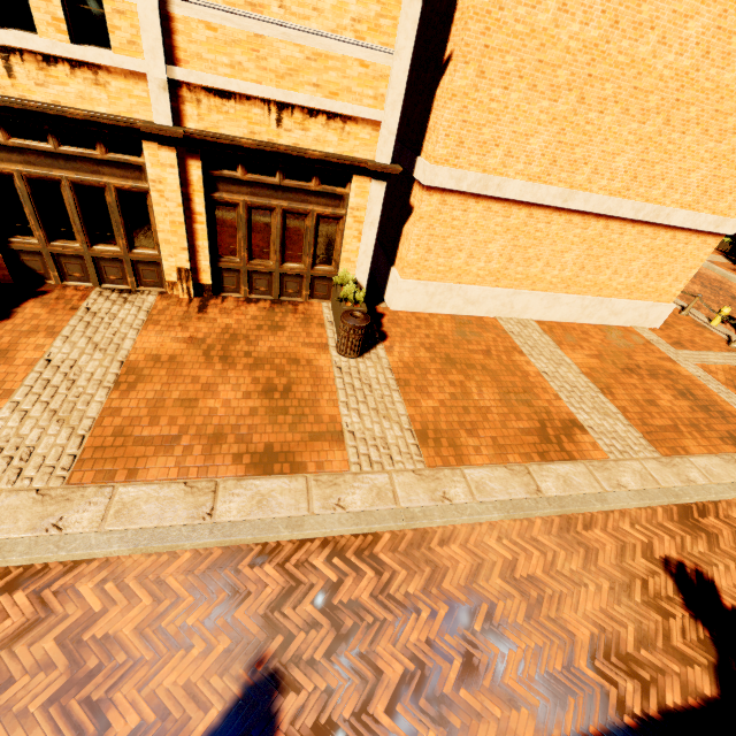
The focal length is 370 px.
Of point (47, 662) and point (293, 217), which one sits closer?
point (47, 662)

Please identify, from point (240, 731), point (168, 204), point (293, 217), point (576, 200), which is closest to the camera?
point (240, 731)

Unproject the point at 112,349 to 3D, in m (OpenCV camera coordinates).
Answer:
(-4.69, -0.35, 6.75)

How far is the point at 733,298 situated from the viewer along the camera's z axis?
55.3 feet

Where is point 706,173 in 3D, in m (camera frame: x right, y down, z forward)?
(8.35, -4.81, 9.08)

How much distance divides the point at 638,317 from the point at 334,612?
41.2 feet

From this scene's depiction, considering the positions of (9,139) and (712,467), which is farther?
(712,467)

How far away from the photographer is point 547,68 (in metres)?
7.07

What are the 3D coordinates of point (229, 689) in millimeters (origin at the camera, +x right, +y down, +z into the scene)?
(-1361, 3156, 3613)

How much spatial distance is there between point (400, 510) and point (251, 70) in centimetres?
760

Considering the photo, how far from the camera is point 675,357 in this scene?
10.8 meters

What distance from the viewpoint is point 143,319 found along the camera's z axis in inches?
299

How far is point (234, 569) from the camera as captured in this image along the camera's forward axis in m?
4.44

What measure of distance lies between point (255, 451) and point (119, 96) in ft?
20.9

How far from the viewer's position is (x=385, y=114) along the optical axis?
691 centimetres

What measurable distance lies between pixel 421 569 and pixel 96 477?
4.47m

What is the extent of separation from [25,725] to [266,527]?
8.20 ft

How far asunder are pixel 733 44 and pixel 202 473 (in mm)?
12725

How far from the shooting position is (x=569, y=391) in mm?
8398

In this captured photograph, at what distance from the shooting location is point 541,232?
367 inches

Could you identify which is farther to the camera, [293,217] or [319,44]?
[293,217]

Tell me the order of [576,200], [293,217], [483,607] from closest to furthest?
[483,607], [293,217], [576,200]

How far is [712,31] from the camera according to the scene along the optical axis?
7.18 meters
